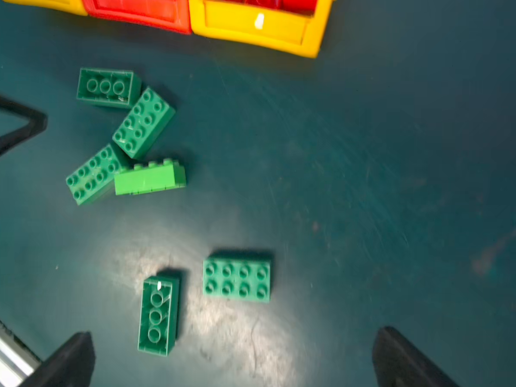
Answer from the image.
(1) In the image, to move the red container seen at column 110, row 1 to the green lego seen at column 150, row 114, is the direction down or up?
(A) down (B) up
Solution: (A) down
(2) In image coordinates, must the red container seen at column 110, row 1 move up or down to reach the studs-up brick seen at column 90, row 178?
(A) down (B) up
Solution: (A) down
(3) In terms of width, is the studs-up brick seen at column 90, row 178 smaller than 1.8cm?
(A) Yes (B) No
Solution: (B) No
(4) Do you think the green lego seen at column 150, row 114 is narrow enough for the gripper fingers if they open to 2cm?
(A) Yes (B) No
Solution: (B) No
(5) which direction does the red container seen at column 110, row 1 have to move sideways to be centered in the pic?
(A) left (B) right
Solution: (B) right
